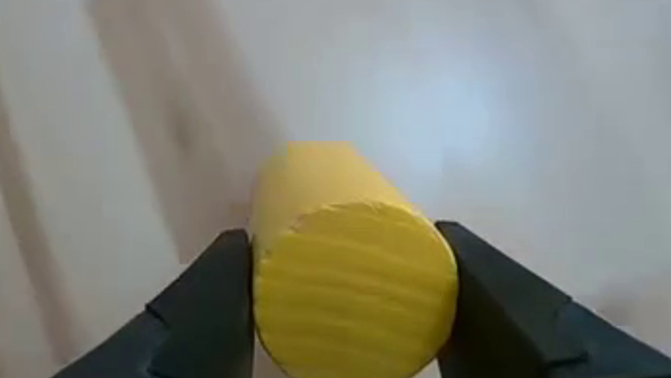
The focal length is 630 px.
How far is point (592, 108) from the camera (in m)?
0.186
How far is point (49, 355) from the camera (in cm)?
17.9
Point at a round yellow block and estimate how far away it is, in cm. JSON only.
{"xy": [353, 267], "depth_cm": 8.8}
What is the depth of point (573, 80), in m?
0.188
